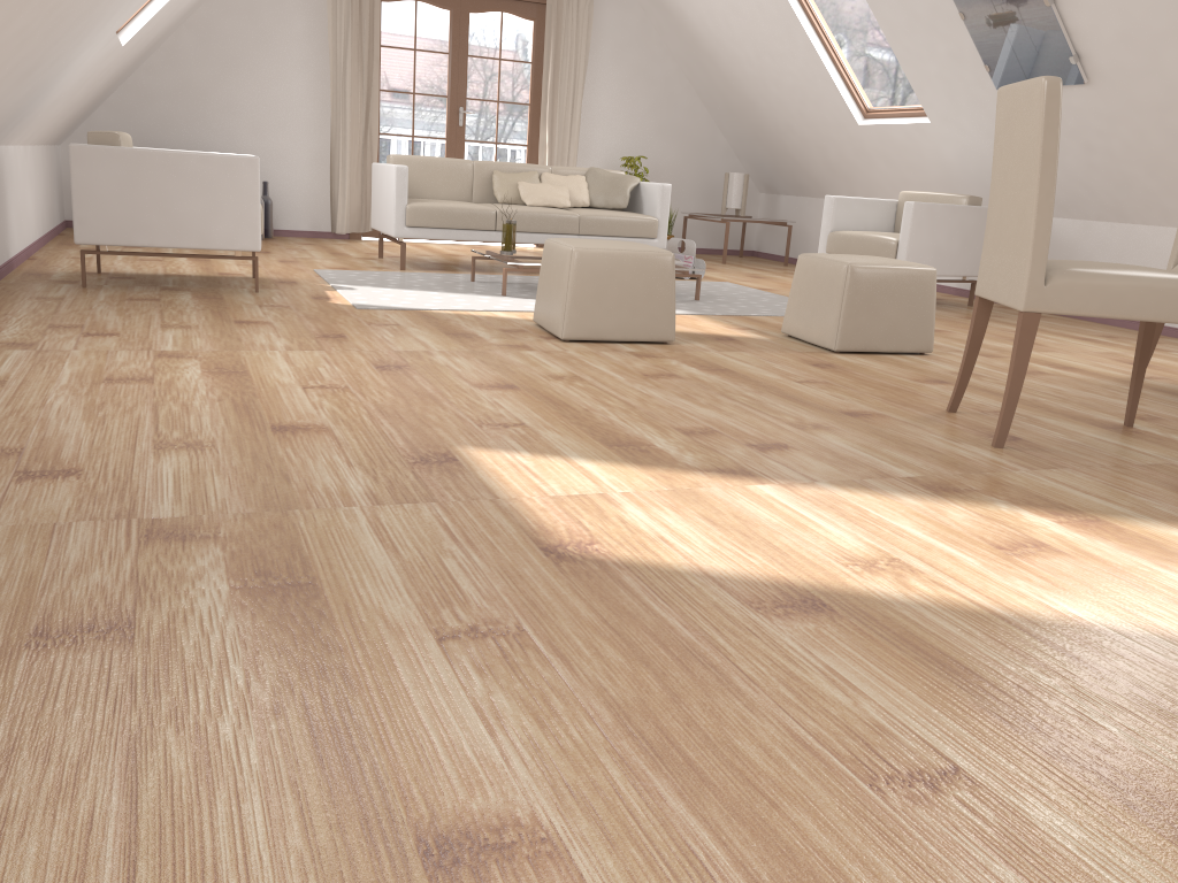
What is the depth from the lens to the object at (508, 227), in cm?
571.3
